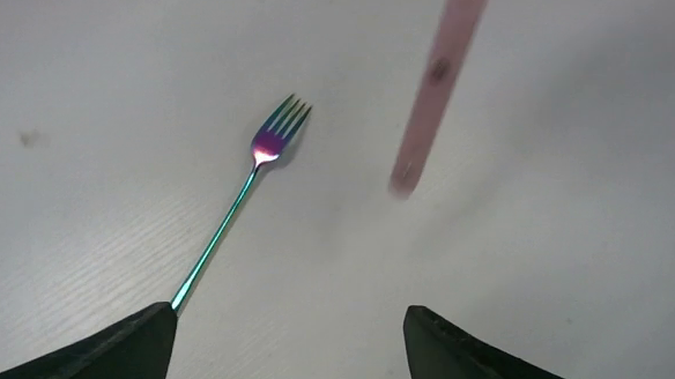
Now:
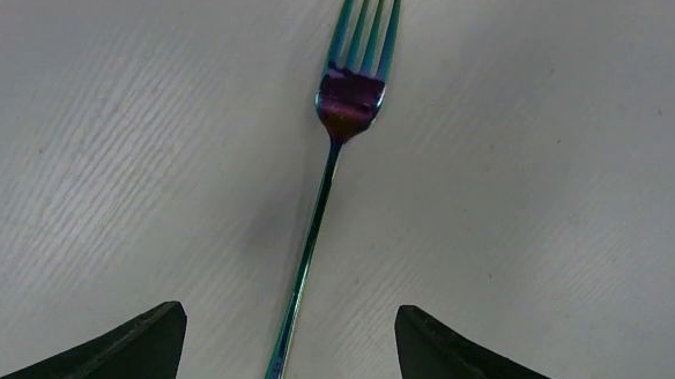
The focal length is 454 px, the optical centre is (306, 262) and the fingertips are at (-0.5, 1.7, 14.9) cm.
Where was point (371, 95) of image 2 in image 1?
[280, 146]
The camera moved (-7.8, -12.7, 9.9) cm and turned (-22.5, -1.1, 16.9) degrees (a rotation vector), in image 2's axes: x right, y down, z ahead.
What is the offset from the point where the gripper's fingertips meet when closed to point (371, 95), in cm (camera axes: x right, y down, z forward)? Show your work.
In image 1: (280, 146)
Lens distortion: small
Corrected for the turn = (280, 146) rotated by (22.5, 1.1, -16.9) degrees = (215, -59)
Disparity in x = 215 - 371 = -156 px
Pixels from centre = 215 - 306 = -91 px
Depth = (focal length * move right - pixels from centre * move ahead) / disparity = (454 * (-7.8) - (-91) * 9.9) / (-156) = (-3541.2 - (-900.9)) / (-156) = -2640.3 / (-156) = 16.9 cm
Right of the camera = (x - centre x) * depth / focal length = (371 - 306) * 16.9 / 454 = 2.4 cm
Down from the camera = (y - centre y) * depth / focal length = (95 - 262) * 16.9 / 454 = -6.2 cm
From the fingertips = (right, down, depth) - fingertips = (2.4, -6.2, 16.9) - (-0.5, 1.7, 14.9) = (2.9, -7.9, 2.0) cm
Between the fingers? no
